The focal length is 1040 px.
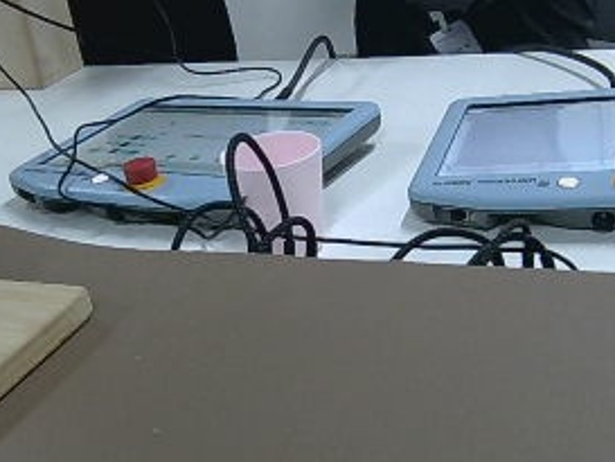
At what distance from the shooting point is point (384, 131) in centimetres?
100.0

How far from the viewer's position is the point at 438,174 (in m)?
0.817

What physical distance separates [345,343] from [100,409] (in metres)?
0.111

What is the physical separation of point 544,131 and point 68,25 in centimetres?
74.9

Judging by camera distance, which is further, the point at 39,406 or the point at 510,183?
the point at 510,183

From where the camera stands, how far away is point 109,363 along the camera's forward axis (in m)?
0.483

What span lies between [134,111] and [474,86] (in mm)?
350

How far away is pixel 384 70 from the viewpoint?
3.881ft

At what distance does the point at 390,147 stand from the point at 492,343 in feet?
1.711

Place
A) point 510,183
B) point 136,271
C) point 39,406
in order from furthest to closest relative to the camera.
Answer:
point 510,183
point 136,271
point 39,406

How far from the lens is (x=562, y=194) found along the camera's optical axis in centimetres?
74.3

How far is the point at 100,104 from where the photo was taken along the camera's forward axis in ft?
4.036

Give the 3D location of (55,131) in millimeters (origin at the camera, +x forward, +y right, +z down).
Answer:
(1167, -279, -110)

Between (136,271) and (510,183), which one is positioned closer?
(136,271)

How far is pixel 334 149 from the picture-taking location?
0.893m

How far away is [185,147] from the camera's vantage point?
3.137ft

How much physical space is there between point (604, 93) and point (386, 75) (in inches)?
12.32

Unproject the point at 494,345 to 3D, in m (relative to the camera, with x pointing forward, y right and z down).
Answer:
(0.448, 0.081, 0.050)

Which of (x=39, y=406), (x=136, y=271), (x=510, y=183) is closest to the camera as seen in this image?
(x=39, y=406)

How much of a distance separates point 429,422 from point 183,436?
0.100 m

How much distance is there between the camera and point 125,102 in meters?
1.224

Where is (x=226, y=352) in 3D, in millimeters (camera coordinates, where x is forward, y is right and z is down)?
(478, -37, 56)
